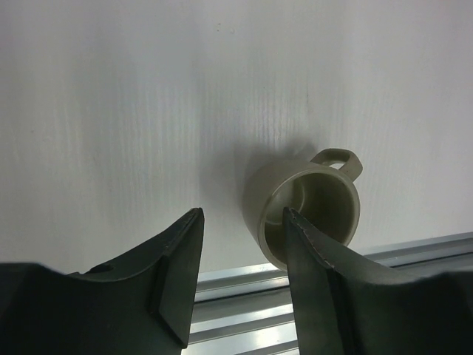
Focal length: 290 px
How far forward is the beige cup, measured from the fingertips along where the gripper points?
Roughly 3 centimeters

Quick one: lateral offset from the jaws to the beige cup?
Right by 5 centimeters

